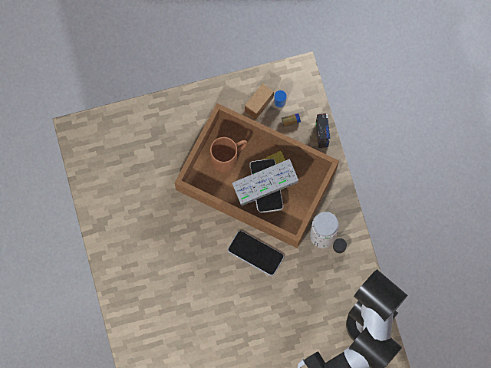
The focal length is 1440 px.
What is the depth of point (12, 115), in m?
4.94
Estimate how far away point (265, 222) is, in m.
3.96
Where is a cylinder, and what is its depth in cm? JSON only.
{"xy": [280, 98], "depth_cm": 408.6}
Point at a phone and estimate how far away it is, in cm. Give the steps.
Pixel: (255, 253)
Edge pixels: (232, 240), (278, 265)
Size in pixels = √((278 − 232)² + (265 − 240)²) = 52 px
Physical size ≈ 14.7 cm
Depth = focal length × physical size / size in pixels = 1440 × 14.7 / 52 = 407.1 cm
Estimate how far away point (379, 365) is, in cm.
350.4
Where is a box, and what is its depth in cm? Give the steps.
Pixel: (258, 101)
Edge pixels: (249, 113), (269, 88)
Size in pixels = √((269 − 249)² + (113 − 88)²) = 32 px
Physical size ≈ 9.1 cm
Depth = focal length × physical size / size in pixels = 1440 × 9.1 / 32 = 409.5 cm
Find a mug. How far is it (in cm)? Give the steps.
Pixel: (225, 153)
Edge pixels: (224, 172), (229, 139)
Size in pixels = √((229 − 224)² + (172 − 139)²) = 33 px
Physical size ≈ 9.5 cm
Depth = focal length × physical size / size in pixels = 1440 × 9.5 / 33 = 414.5 cm
